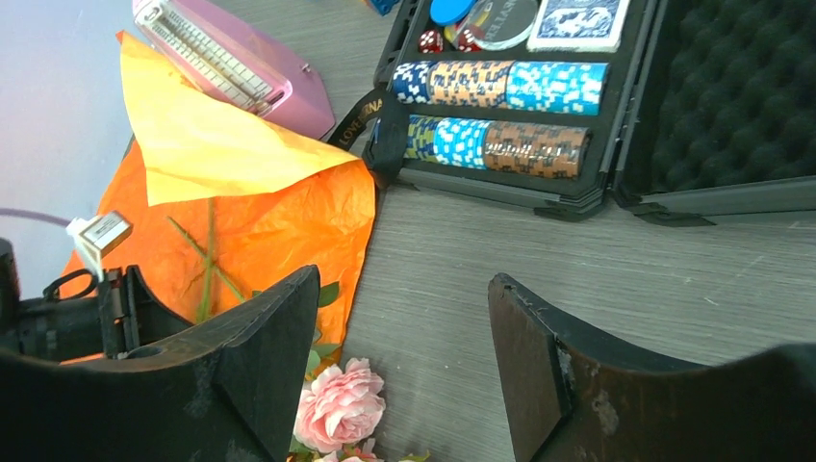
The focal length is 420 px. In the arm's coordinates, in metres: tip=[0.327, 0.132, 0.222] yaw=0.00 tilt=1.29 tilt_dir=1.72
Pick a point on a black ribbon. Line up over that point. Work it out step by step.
Black ribbon: at (378, 106)
Spot straight below the gripper: (528, 342)
Offset right in the picture ≈ -0.100 m
Offset up in the picture ≈ 0.209 m
Picture right, in the arm's axes = (cos(yaw), sin(yaw)) = (cos(0.00), sin(0.00)) = (1.000, 0.000)
Picture up, in the arm's axes = (-sin(yaw), cos(yaw)) = (0.000, 1.000)
Move = offset right · picture right + offset up · picture up = -0.100 · (1.000, 0.000) + 0.209 · (0.000, 1.000) = (-0.100, 0.209) m
Target = tip + move = (0.327, 0.132) + (-0.100, 0.209) = (0.227, 0.341) m
Distance to move = √((-0.100)² + 0.209²) = 0.232 m
Lined up to begin with (within 0.02 m)? 0.232 ≥ 0.02, so no
